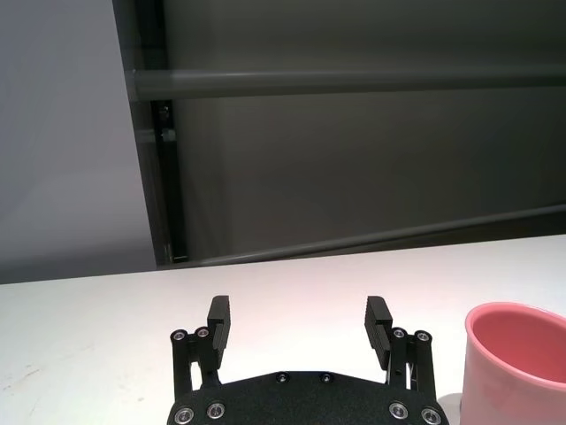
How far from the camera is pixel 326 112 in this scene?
855 mm

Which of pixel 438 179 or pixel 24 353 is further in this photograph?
pixel 438 179

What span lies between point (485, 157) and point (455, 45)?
34.4 cm

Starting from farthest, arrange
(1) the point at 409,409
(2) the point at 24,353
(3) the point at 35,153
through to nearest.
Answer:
(3) the point at 35,153, (2) the point at 24,353, (1) the point at 409,409

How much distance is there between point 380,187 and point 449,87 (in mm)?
329

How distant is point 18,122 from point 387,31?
786 millimetres

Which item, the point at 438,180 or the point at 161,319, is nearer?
the point at 161,319

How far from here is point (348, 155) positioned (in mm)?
908

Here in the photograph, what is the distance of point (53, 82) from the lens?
393 millimetres

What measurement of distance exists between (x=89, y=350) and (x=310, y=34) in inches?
29.65

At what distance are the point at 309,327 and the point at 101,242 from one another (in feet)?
1.021

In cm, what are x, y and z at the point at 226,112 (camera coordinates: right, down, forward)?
(-12.3, -22.8, 79.7)

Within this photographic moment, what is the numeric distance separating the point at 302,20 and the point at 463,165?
626mm

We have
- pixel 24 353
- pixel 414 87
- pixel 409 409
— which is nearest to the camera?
pixel 409 409

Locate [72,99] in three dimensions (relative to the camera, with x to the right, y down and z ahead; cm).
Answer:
(-24.4, -13.2, 40.3)

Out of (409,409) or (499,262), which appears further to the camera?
(499,262)

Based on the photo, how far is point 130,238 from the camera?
1.565ft

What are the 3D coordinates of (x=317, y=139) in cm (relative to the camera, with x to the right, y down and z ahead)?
(9.5, -18.2, 87.2)

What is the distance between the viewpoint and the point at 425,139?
957 mm

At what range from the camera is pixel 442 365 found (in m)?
0.282

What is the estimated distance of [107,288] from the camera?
40.2cm

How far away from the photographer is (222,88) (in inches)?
22.50

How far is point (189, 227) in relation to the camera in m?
0.891
